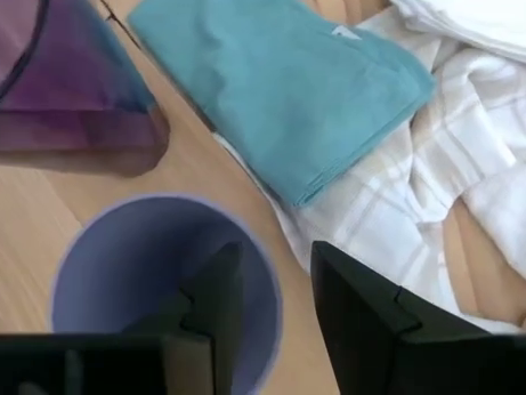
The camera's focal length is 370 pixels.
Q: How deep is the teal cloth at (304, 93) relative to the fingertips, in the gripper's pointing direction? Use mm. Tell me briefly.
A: 166 millimeters.
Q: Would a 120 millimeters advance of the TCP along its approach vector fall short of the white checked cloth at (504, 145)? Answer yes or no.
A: yes
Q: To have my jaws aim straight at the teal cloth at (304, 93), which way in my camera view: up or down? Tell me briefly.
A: In the picture, up.
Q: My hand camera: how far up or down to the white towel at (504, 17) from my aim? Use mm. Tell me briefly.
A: That's 79 millimeters up, gripper frame.
